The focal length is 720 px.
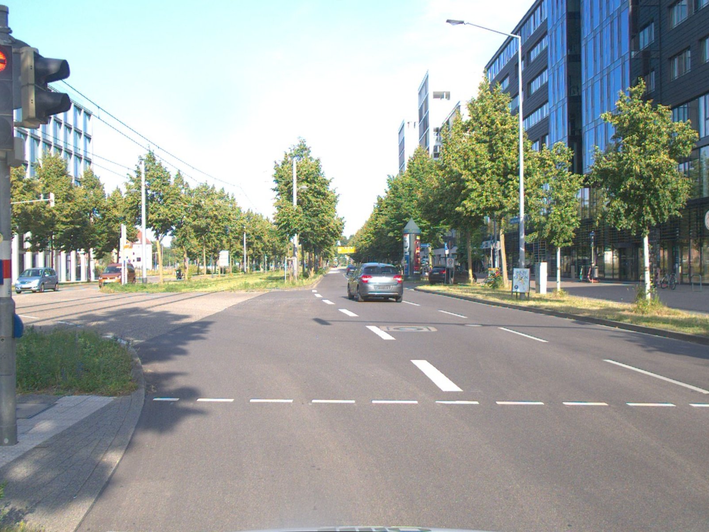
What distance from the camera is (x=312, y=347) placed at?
12905 mm

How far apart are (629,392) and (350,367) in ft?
12.4

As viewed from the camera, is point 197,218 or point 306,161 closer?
point 306,161

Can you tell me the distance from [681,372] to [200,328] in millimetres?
10382

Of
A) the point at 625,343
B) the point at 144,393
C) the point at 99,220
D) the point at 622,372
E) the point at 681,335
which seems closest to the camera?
the point at 144,393

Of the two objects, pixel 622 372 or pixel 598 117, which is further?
pixel 598 117

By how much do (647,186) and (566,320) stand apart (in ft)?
14.1

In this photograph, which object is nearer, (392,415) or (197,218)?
(392,415)

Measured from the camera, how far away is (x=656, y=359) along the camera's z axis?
1190 centimetres

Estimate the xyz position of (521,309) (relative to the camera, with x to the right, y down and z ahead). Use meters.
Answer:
(5.62, 1.38, 24.28)

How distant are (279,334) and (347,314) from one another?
603 cm

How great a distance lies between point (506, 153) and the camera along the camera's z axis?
3729cm

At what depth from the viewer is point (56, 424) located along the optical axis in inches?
261

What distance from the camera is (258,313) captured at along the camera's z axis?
2121 cm

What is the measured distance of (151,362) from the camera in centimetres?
1091

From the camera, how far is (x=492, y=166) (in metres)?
37.0

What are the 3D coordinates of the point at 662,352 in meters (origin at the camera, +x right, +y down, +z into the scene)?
(5.48, 1.46, 12.88)

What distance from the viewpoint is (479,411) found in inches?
297

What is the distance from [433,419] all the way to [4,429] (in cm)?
402

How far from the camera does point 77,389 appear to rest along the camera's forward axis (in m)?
8.21

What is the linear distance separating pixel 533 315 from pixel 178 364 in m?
13.4

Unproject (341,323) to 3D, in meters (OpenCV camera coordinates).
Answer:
(-0.34, 1.38, 18.02)

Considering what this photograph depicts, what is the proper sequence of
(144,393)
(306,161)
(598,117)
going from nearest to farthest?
1. (144,393)
2. (598,117)
3. (306,161)
